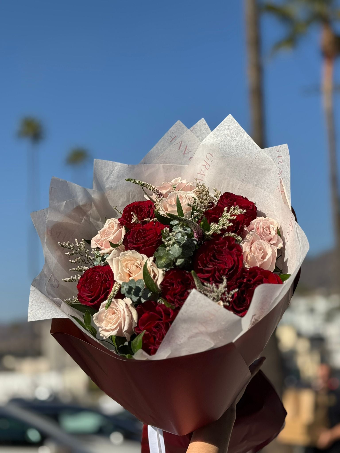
Compare the depth of the white tissue paper wrap and the bouquet of roses @ (171, 262); which is closer to the camera?
the bouquet of roses

For this image, determine the depth of the limonium sprig @ (214, 290). (in centimeters)
105.5 centimetres

Camera-to-red rose @ (153, 324) range? (in centimeters)
106.3 centimetres

What's the camera depth reading for the burgundy wrapping paper @ (188, 384)? (in centimeters)
105.3 centimetres

